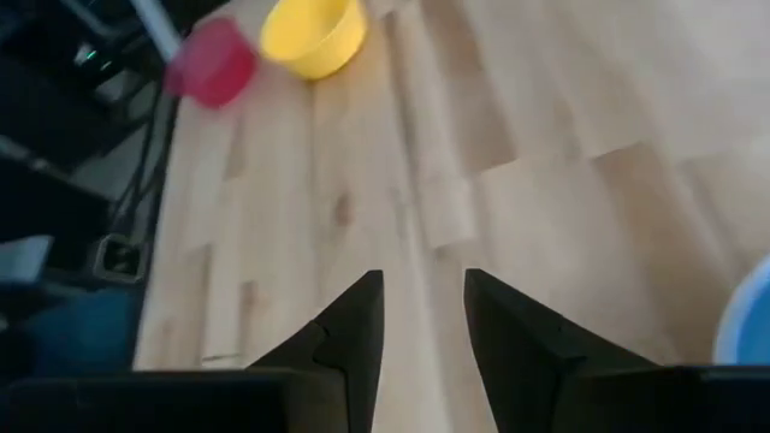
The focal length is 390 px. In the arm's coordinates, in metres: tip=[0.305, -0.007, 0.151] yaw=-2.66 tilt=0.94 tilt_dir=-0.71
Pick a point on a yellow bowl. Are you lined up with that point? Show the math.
Yellow bowl: pixel (314, 29)
Where the gripper would land if lowered vertically: (532, 362)
Error right in the image ~ -0.183 m
Error up in the image ~ 0.386 m
Image right, in the arm's axes = (cos(yaw), sin(yaw)) = (cos(-2.66), sin(-2.66)) = (-0.886, -0.463)
Image up, in the arm's axes = (-sin(yaw), cos(yaw)) = (0.463, -0.886)
Move = error right * image right + error up * image up = -0.183 * (-0.886, -0.463) + 0.386 * (0.463, -0.886) = (0.341, -0.257) m
New position = tip + move = (0.305, -0.007) + (0.341, -0.257) = (0.646, -0.264) m
Distance to move = sqrt(0.341**2 + (-0.257)**2) = 0.427 m
Lined up (within 0.02 m)? 0.427 >= 0.02, so no
